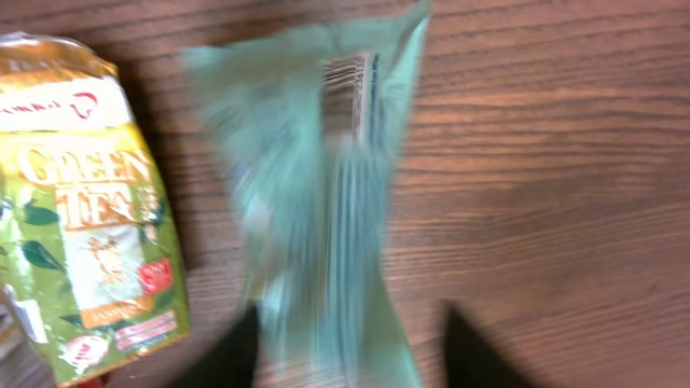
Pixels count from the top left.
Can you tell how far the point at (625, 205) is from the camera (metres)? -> 0.224m
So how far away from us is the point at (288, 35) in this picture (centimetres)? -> 15.1cm
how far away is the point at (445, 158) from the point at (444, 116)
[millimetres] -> 23mm
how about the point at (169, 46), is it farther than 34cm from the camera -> no
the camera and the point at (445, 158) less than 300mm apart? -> yes
